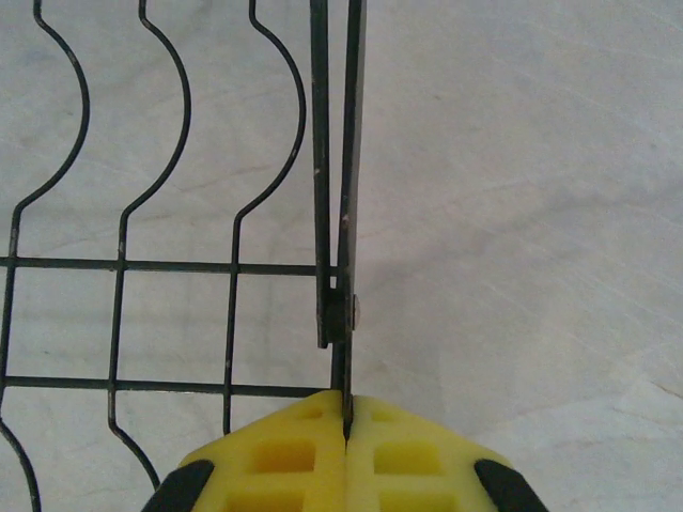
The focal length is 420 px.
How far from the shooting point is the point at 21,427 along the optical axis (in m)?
0.149

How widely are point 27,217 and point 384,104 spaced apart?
0.140 m

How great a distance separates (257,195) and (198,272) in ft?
0.115

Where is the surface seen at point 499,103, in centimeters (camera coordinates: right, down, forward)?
(5.7, -5.5, 15.1)

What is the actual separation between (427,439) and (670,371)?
0.120 m

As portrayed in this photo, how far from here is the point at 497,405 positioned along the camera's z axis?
143 millimetres

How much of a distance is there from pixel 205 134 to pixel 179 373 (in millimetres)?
87

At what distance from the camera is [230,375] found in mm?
147

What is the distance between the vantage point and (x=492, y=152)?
0.149 meters

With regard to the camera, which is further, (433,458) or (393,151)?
(393,151)

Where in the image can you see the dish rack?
(352,160)

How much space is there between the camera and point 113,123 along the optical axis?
0.512 feet

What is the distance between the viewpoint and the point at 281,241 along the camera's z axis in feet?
0.492

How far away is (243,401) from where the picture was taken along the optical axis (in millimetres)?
146

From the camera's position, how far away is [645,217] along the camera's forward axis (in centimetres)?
14.6

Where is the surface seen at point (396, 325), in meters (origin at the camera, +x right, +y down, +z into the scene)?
(0.019, 0.024, 0.146)
